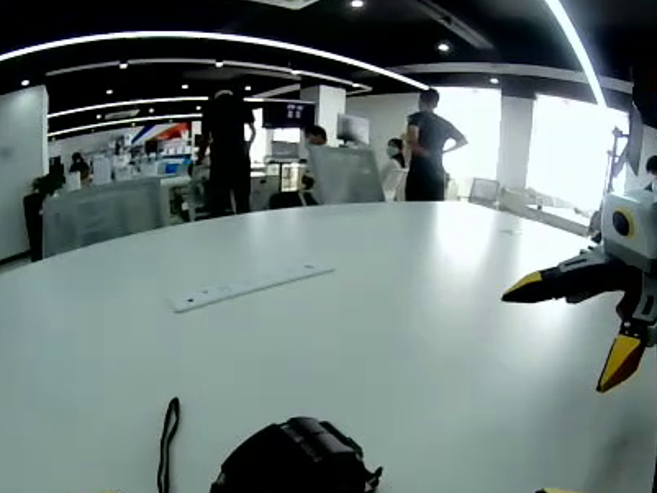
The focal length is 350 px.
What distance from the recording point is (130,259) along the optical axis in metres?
0.67

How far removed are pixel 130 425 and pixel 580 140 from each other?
524.7cm

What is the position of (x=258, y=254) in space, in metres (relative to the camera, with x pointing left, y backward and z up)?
(0.141, -0.691, -0.014)

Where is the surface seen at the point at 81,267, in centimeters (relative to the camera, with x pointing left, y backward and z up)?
(54.9, -63.5, -1.4)

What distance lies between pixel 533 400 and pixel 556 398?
0.03 metres

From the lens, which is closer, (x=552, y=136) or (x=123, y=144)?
(x=552, y=136)

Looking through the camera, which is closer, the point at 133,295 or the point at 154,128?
the point at 133,295

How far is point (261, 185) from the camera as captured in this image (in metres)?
4.07

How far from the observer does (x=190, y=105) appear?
5.89 meters

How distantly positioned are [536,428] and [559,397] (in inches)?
2.77

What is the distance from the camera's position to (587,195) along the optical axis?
3642 millimetres

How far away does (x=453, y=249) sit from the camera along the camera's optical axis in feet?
2.68

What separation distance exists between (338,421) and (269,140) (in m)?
5.15

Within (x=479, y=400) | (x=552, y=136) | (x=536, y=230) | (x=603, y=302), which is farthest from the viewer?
(x=552, y=136)

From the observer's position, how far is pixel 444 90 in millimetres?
5405

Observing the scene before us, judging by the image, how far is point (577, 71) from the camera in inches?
125.30

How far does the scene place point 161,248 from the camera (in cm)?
74.7

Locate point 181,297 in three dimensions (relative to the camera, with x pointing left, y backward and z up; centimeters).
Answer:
(22.4, -49.3, -6.9)

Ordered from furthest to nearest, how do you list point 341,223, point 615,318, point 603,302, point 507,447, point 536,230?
1. point 536,230
2. point 341,223
3. point 603,302
4. point 615,318
5. point 507,447

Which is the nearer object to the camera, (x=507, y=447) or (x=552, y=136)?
(x=507, y=447)

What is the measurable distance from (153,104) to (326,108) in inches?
125.92

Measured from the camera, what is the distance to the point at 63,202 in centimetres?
92.5

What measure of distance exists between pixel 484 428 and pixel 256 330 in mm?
279
